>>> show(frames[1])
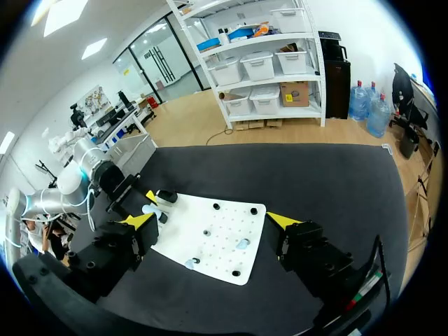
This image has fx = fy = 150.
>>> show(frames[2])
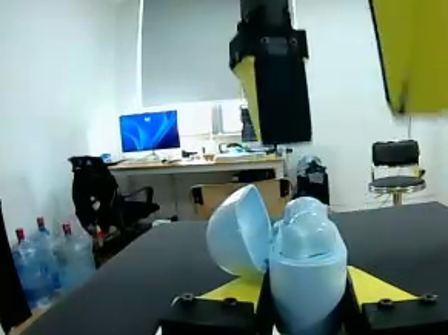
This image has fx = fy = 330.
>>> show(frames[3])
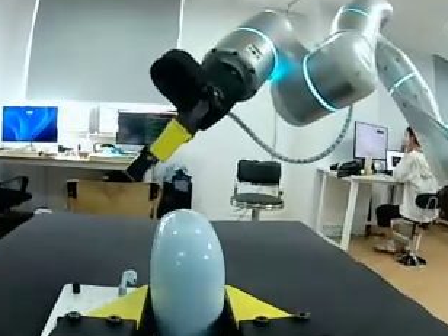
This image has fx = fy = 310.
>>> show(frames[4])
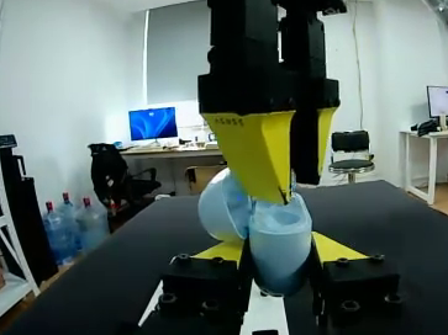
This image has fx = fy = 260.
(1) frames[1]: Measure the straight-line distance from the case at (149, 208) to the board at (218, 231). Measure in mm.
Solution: 171 millimetres
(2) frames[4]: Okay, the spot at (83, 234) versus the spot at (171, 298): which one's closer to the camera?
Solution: the spot at (171, 298)
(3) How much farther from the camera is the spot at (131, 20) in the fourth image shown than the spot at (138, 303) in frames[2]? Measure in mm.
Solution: 2513 millimetres
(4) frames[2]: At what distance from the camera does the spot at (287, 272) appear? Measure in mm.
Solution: 85 millimetres
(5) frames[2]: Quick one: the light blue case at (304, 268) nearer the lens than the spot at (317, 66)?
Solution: yes
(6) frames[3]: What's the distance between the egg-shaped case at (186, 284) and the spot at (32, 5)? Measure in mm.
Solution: 3513 millimetres
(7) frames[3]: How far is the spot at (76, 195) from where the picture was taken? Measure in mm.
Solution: 1358 millimetres
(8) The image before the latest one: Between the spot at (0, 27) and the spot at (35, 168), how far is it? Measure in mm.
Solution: 1542 millimetres
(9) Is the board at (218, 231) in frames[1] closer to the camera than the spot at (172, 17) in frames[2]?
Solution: yes
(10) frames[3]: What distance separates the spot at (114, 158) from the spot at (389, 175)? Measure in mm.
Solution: 2412 millimetres
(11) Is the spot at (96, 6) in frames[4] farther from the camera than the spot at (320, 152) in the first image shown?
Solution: yes
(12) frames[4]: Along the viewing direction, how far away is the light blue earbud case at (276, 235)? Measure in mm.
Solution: 90 millimetres
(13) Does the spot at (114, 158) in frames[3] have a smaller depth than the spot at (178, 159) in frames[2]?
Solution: yes
